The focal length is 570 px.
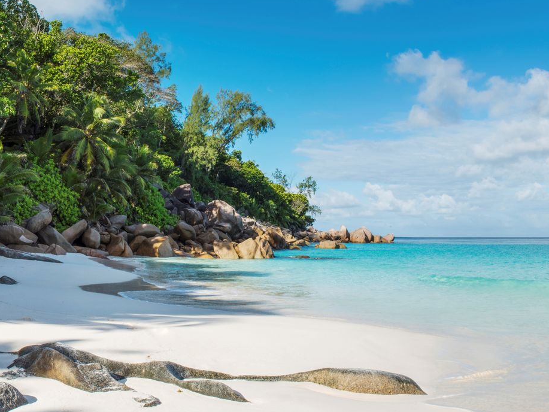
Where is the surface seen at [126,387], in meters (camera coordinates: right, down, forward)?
(-1.12, 1.36, 4.12)

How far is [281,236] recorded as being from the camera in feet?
155

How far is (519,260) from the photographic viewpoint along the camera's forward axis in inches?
1620

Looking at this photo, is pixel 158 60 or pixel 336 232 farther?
pixel 336 232

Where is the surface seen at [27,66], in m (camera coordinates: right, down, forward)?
(-12.21, -6.95, 26.46)

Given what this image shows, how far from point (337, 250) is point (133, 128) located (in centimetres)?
2034

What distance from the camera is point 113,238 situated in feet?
91.3

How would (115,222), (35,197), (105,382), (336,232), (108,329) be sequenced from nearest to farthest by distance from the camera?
(105,382), (108,329), (35,197), (115,222), (336,232)

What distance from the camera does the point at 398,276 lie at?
2287 cm

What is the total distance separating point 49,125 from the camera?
3141 cm

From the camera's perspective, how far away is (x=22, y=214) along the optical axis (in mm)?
22933

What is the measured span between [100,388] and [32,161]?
81.3 feet

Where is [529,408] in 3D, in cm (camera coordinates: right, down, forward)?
(214, 175, 539)

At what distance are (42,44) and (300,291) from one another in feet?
69.2

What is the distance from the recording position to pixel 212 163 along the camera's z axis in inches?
1941

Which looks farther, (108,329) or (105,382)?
(108,329)

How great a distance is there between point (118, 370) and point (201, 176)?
46.2 metres

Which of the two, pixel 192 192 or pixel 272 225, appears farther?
pixel 272 225

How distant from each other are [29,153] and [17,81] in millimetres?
3576

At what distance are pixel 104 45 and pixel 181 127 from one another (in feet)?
71.6

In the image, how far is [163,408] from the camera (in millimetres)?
3791

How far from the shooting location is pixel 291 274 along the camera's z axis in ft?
70.8

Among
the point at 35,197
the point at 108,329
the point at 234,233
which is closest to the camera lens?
the point at 108,329
